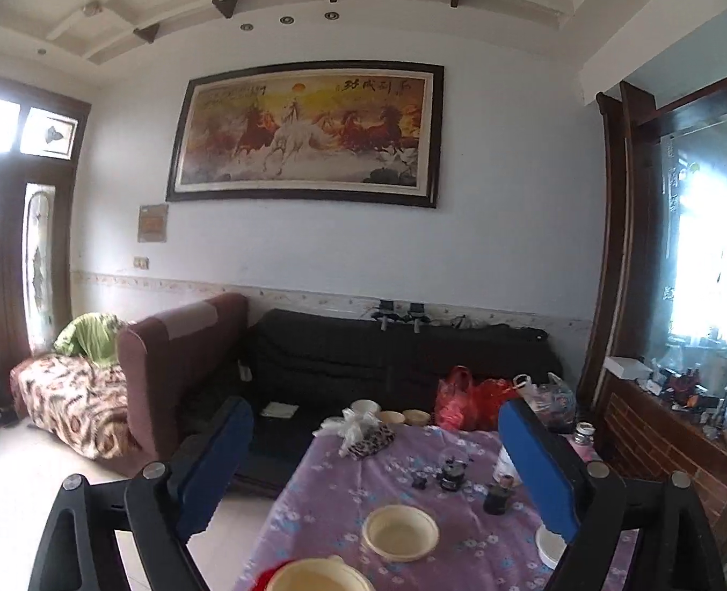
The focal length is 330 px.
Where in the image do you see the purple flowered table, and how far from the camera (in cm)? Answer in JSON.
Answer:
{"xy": [463, 584], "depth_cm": 41.4}

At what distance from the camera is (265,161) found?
6.587 ft

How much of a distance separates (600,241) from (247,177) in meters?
2.46

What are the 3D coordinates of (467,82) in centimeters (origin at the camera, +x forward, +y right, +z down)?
(180.8, 68.0, -144.2)

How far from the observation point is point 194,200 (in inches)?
82.35

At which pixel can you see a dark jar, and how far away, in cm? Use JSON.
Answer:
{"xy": [496, 498], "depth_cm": 60.6}

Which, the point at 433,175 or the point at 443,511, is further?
the point at 433,175

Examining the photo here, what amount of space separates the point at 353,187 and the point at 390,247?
44.2cm

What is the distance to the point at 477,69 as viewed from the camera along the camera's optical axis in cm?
178.4

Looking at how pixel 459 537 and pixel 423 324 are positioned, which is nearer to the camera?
pixel 459 537

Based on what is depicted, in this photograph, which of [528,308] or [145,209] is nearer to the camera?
[528,308]

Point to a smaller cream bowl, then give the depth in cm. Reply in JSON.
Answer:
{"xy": [400, 531], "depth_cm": 56.4}

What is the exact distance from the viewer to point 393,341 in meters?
1.84

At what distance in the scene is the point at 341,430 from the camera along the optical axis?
3.020 ft

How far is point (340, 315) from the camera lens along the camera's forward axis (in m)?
2.07

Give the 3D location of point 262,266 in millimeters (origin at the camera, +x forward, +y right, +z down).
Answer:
(2113, -666, -192)

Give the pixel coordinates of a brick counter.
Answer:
(668,450)

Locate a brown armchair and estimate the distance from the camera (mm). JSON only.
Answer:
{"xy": [179, 364], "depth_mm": 1384}

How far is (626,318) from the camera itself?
141.8 cm

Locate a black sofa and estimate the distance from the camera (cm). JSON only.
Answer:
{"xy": [377, 358], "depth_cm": 182.1}

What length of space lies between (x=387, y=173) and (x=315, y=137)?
21.04 inches

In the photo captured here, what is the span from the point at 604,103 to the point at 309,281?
233.8 cm

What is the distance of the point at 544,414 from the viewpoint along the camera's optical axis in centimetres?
138.9
